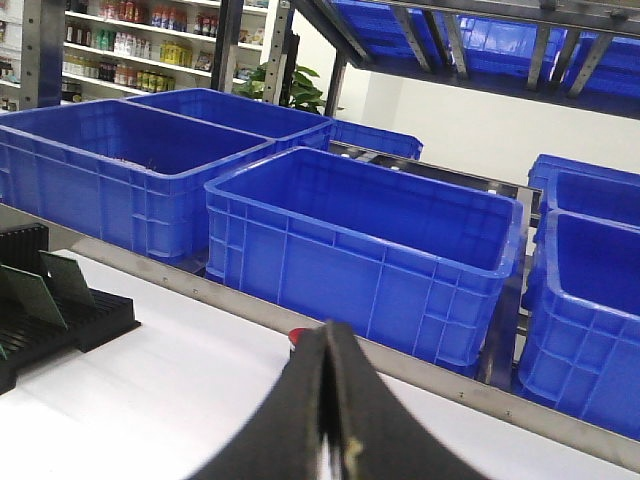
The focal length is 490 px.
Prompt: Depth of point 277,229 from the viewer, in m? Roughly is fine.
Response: 0.67m

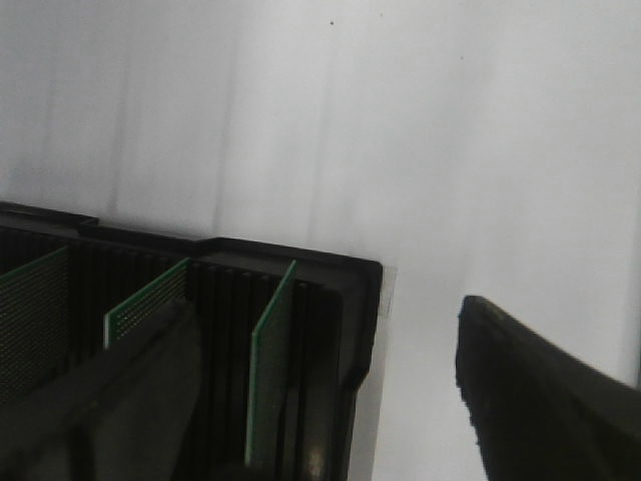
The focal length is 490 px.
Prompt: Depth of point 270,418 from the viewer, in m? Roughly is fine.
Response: 0.18m

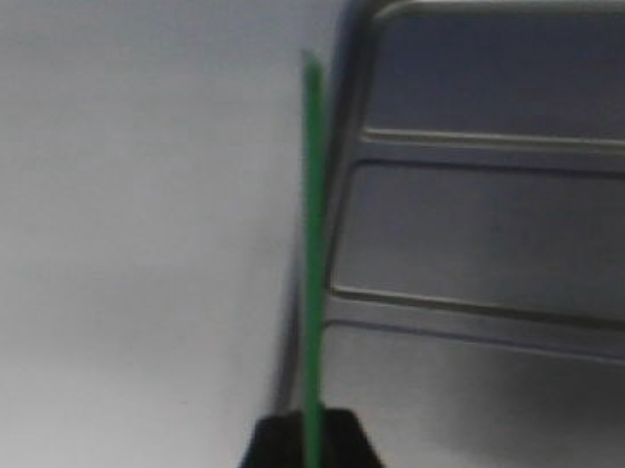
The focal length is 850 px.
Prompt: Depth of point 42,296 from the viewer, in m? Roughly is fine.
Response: 0.25m

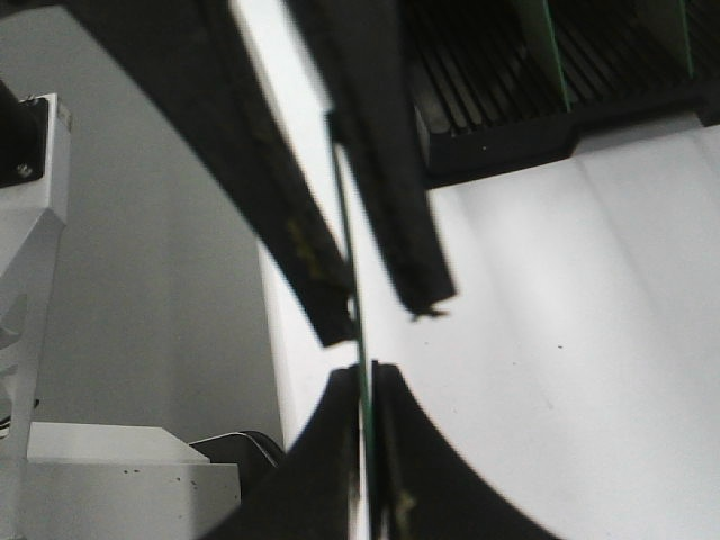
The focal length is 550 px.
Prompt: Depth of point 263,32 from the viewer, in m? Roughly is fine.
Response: 0.44m

